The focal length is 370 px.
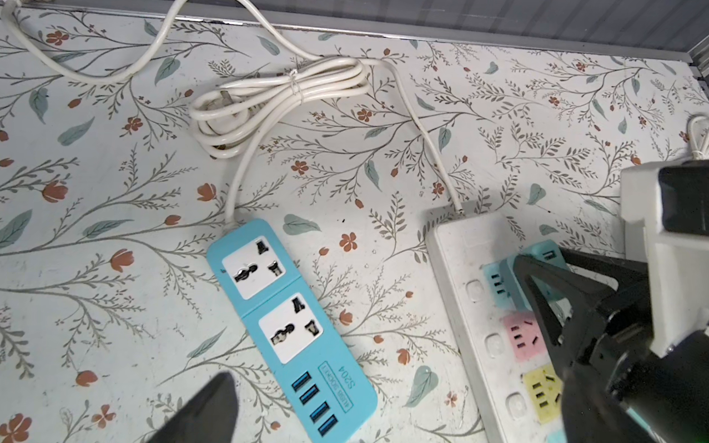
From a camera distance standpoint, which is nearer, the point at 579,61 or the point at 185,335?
the point at 185,335

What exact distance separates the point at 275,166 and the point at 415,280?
0.16 m

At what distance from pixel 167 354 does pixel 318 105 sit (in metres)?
0.24

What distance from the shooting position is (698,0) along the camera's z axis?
0.48m

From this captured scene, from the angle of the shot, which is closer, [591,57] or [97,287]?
[97,287]

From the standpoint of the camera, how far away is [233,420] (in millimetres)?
105

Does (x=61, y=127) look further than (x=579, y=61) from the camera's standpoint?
No

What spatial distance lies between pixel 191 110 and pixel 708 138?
0.64 m

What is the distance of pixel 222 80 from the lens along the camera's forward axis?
0.38 metres

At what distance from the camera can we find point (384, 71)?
417 mm

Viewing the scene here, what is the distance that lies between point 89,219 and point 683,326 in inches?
15.70

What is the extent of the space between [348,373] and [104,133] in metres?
0.28

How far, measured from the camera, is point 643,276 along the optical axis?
218 mm

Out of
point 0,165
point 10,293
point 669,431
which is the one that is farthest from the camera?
point 0,165

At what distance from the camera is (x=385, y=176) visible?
372mm

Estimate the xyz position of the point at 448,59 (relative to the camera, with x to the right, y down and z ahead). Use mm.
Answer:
(119, -190, 441)

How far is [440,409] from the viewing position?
0.31 metres

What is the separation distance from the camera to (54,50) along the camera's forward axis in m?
0.36

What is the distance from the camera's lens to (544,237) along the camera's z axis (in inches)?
14.92

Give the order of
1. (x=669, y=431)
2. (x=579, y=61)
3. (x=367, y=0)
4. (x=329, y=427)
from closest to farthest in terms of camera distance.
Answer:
(x=669, y=431)
(x=329, y=427)
(x=367, y=0)
(x=579, y=61)

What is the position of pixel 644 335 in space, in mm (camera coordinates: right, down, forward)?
(152, 56, 185)

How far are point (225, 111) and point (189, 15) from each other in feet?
0.51

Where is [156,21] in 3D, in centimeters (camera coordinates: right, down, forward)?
(-19.8, -19.1, 38.7)
